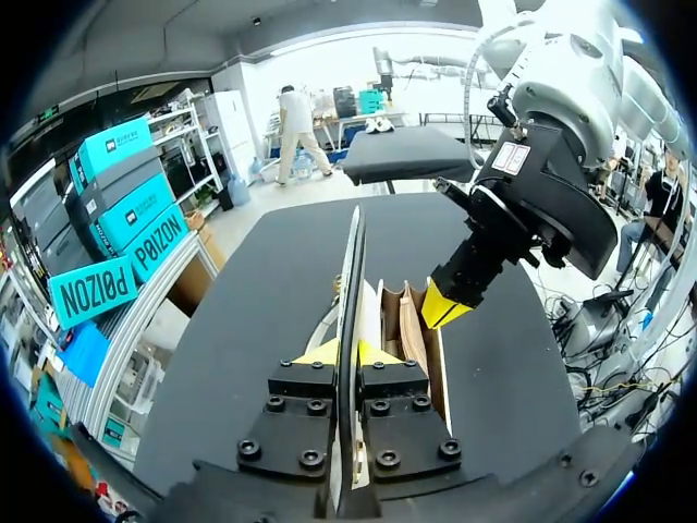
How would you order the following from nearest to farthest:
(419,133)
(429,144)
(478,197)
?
(478,197) → (429,144) → (419,133)

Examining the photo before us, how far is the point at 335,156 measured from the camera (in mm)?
3800

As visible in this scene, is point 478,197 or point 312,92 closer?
point 478,197

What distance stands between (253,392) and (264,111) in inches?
204.71

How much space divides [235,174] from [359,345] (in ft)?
13.149

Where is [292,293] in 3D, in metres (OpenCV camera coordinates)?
(-0.110, 0.067, 0.445)

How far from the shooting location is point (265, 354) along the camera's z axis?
34.0cm

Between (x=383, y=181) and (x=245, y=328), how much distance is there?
2.945 feet

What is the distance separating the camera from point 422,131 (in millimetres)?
1590

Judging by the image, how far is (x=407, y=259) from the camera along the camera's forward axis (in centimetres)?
46.0

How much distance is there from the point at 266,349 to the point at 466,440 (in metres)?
0.331

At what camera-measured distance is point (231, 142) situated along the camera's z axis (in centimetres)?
319.3

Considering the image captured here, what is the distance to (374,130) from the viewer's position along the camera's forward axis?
1748 mm

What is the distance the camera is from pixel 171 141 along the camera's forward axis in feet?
7.116

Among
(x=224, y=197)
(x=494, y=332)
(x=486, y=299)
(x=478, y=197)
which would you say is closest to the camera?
(x=478, y=197)

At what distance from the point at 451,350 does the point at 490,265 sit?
7.27 inches

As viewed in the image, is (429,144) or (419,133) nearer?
(429,144)

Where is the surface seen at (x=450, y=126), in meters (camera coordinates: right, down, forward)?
(2.036, -2.643, 3.722)

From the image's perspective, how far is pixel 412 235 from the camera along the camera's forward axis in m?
0.521

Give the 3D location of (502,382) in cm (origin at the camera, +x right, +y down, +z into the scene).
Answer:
(21.0, 16.7, 22.8)

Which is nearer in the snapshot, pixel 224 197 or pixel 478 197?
pixel 478 197

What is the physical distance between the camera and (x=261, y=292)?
1.515ft

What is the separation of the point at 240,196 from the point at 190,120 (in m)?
1.579
